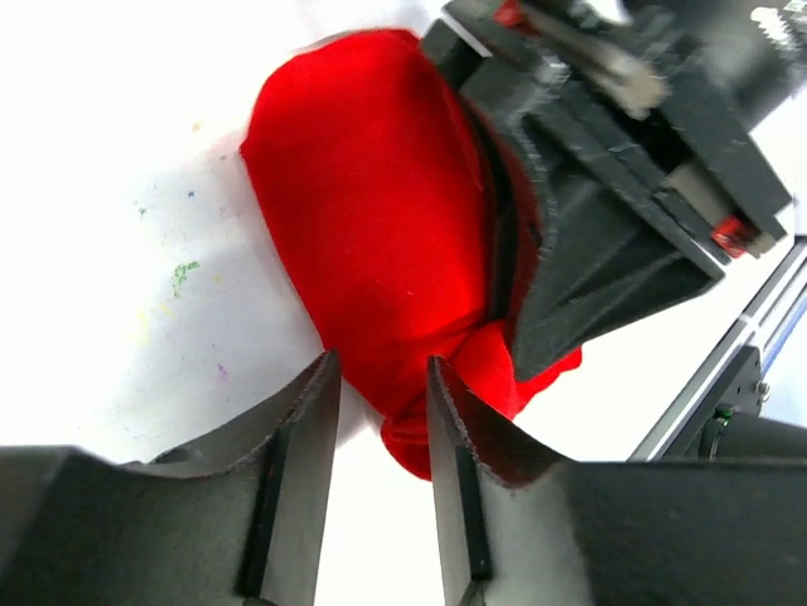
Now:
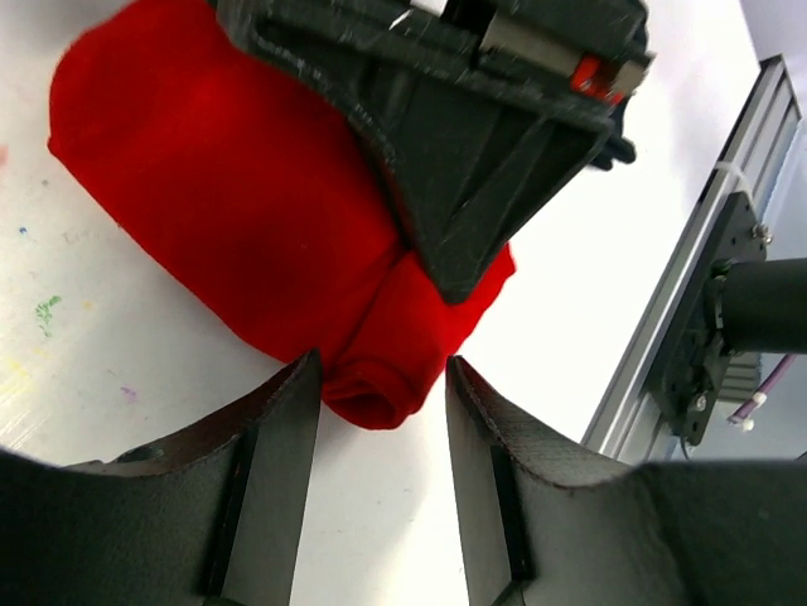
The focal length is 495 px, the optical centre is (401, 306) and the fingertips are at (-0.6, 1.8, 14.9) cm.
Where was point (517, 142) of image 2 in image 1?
[646, 264]
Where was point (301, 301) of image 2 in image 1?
[395, 335]
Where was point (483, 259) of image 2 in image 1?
[560, 351]
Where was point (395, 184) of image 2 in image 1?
[531, 269]
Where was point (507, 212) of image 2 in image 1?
[598, 317]
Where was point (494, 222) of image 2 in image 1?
[583, 322]
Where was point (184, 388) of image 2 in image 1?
[267, 381]
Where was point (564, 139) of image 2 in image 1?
[676, 273]
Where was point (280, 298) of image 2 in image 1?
[377, 327]
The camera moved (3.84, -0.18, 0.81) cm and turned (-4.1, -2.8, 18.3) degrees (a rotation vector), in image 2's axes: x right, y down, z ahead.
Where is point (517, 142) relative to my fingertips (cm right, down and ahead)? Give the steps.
Match in image 1: (646, 264)
Lens distortion: small
Corrected for the turn = (646, 264) rotated by (4.1, 2.8, -18.3) degrees = (648, 145)
Disparity in x = 648 - 517 = 131 px
Pixels from centre = 648 - 401 = 247 px
Depth = (focal length × move right - pixels from centre × move ahead) / disparity = (495 × 3.84 - 247 × 0.81) / 131 = (1900.8 - 200.07) / 131 = 1700.73 / 131 = 13.0 cm
Right of the camera = (x - centre x) × depth / focal length = (517 - 401) × 13.0 / 495 = 3.0 cm
Down from the camera = (y - centre y) × depth / focal length = (142 - 306) × 13.0 / 495 = -4.3 cm
Offset = (right, down, depth) - fingertips = (3.0, -4.3, 13.0) - (-0.6, 1.8, 14.9) = (3.6, -6.1, -1.9) cm
Would closing now pinch that exact spot? no
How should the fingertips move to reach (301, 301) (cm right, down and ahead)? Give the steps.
Match in image 1: (395, 335)
Lens distortion: small
Corrected for the turn = (395, 335) rotated by (4.1, 2.8, -18.3) degrees = (423, 297)
Disparity in x = 423 - 301 = 122 px
Pixels from centre = 423 - 401 = 22 px
Depth = (focal length × move right - pixels from centre × move ahead) / disparity = (495 × 3.84 - 22 × 0.81) / 122 = (1900.8 - 17.82) / 122 = 1882.98 / 122 = 15.4 cm
Right of the camera = (x - centre x) × depth / focal length = (301 - 401) × 15.4 / 495 = -3.1 cm
Down from the camera = (y - centre y) × depth / focal length = (301 - 306) × 15.4 / 495 = -0.2 cm
Offset = (right, down, depth) - fingertips = (-3.1, -0.2, 15.4) - (-0.6, 1.8, 14.9) = (-2.5, -2.0, 0.5) cm
Would closing now pinch that exact spot? no
